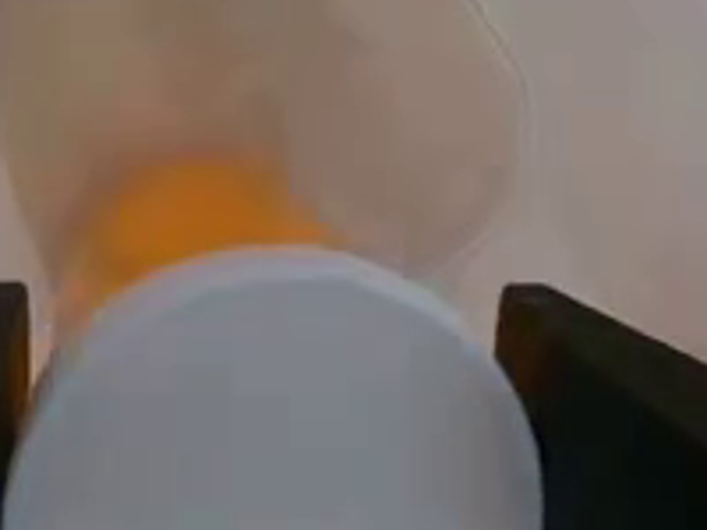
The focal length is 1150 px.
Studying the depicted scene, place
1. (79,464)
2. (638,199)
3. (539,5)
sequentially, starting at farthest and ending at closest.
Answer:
(638,199), (539,5), (79,464)

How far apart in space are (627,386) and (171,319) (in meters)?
0.034

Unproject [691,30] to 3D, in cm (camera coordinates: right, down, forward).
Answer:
(5.0, -3.6, 17.9)

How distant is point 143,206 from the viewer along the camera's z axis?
0.486 ft

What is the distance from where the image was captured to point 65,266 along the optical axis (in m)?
0.160

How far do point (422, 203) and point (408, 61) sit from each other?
0.022 metres

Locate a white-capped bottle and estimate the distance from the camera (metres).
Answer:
[270, 478], 0.096 metres

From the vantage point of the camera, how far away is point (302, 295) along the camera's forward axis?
0.092 m

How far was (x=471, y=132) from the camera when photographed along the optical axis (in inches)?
6.80

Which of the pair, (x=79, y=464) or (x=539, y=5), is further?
(x=539, y=5)

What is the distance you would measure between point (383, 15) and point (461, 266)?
43mm

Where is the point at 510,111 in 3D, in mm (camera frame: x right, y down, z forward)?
(23, -23, 173)

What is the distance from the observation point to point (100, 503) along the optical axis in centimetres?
9.3

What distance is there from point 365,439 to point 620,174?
0.102 m

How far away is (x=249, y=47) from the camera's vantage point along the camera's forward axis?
6.11 inches

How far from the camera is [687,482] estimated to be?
0.081 metres

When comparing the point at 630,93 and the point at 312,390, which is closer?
the point at 312,390

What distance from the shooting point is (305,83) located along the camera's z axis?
0.526 feet
